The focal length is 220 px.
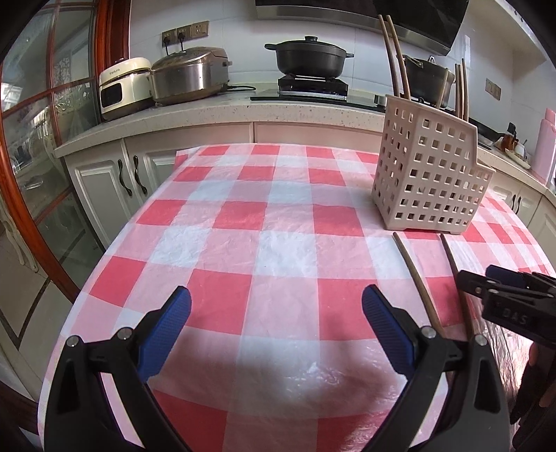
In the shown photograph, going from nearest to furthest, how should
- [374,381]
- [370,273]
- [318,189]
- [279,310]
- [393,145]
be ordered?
[374,381] → [279,310] → [370,273] → [393,145] → [318,189]

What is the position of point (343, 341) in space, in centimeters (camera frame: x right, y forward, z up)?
(4.7, 13.5, -8.4)

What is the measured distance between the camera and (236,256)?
0.662 ft

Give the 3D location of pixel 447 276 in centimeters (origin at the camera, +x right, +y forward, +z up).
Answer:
(18.2, 17.5, -5.4)

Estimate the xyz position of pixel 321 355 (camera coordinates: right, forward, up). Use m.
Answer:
(0.030, 0.128, -0.090)

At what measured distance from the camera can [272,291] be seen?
171 mm

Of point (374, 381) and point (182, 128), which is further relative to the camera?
point (182, 128)

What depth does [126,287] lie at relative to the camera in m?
0.164

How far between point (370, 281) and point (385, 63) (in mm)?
1076

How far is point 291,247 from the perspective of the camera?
212mm

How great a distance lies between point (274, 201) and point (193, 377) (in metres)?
0.220

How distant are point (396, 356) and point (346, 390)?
0.067 meters

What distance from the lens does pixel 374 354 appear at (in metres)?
0.125

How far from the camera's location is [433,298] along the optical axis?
0.157 meters

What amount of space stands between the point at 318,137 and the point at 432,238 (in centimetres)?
32.7

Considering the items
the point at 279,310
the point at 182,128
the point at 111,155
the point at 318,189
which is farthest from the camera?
the point at 111,155

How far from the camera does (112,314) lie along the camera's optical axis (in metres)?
0.139

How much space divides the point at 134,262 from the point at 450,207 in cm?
36.9

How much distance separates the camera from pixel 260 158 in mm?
397

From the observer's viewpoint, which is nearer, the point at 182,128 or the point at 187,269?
the point at 187,269

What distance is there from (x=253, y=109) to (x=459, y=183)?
396 millimetres

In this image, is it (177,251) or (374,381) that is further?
(177,251)

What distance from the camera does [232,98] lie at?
1.756ft
